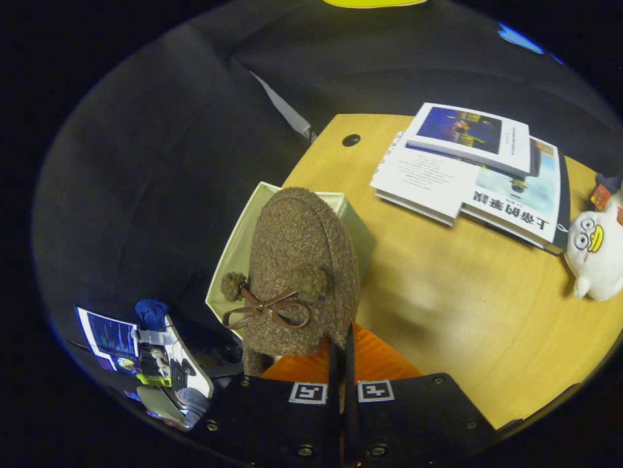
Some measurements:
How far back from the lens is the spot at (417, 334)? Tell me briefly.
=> The camera depth at the spot at (417, 334) is 285 mm.
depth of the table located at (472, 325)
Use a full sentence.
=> From where the picture was taken, the table located at (472, 325) is about 239 mm away.
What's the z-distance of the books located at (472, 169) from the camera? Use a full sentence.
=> From the viewpoint of this photo, the books located at (472, 169) are 266 mm away.
